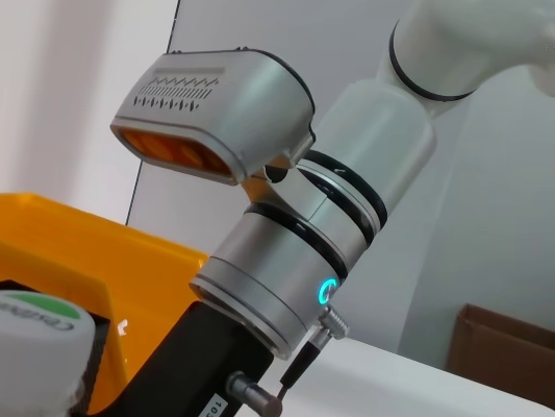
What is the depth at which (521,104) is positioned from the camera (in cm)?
256.4

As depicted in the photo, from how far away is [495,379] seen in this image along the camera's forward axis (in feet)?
8.027

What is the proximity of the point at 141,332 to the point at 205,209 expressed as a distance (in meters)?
0.366

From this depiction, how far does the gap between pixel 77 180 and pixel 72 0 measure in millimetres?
203

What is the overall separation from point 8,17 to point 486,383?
2322mm

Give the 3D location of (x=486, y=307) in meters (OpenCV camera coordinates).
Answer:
(0.882, 0.415, 2.686)

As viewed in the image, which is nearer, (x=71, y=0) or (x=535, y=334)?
(x=71, y=0)

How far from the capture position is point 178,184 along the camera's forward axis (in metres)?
0.871

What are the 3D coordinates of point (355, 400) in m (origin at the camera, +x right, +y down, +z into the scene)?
(0.076, 0.187, 0.620)

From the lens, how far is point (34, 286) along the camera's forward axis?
15.72 inches

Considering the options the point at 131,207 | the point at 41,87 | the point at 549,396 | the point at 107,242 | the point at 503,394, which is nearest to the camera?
the point at 107,242

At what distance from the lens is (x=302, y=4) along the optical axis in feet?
2.676

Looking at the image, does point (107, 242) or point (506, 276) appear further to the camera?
point (506, 276)

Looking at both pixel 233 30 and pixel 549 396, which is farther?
pixel 549 396

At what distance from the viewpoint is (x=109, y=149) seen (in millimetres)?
783

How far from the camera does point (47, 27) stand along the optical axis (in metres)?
0.602

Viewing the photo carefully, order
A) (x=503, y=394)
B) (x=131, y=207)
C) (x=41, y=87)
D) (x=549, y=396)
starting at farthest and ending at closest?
(x=549, y=396) → (x=131, y=207) → (x=503, y=394) → (x=41, y=87)

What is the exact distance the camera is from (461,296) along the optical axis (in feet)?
8.850

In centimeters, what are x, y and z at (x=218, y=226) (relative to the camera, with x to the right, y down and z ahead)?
(-8.1, 2.5, 86.5)

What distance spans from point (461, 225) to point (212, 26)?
203.0 cm

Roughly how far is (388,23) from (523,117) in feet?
6.469

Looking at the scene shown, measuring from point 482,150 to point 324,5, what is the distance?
1960 millimetres

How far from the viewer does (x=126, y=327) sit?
518 mm
